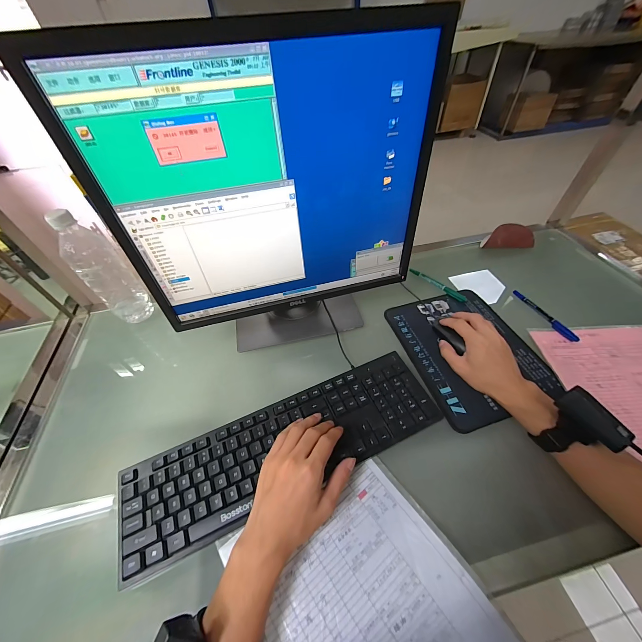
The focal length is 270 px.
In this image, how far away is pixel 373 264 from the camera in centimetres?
45.7

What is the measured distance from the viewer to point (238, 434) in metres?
0.382

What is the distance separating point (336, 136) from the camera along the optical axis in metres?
0.318

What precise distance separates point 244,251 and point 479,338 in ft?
1.238

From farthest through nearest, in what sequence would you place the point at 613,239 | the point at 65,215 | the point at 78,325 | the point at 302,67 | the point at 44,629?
the point at 613,239 > the point at 78,325 > the point at 65,215 > the point at 44,629 > the point at 302,67

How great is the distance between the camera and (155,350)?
0.646 meters

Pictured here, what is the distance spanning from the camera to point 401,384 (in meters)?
0.424

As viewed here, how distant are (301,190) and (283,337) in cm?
27.2

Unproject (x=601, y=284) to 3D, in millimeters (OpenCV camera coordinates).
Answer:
(664, -85, 643)

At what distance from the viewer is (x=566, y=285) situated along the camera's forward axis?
71.7cm

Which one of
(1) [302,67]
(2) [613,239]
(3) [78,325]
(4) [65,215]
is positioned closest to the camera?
(1) [302,67]

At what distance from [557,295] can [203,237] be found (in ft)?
2.948

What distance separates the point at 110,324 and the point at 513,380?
2.391ft

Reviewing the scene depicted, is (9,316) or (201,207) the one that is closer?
(201,207)

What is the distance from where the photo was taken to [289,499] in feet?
0.937

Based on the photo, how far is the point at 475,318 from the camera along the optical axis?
1.471 feet

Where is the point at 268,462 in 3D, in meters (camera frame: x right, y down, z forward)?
(-0.062, 0.167, 0.322)

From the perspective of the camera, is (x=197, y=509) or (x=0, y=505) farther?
(x=0, y=505)

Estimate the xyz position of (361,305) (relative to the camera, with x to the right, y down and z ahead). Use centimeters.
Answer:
(8.5, -3.2, 56.3)

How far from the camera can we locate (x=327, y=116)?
0.993 ft

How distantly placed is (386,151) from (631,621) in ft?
4.721

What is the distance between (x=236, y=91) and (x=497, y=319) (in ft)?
1.814
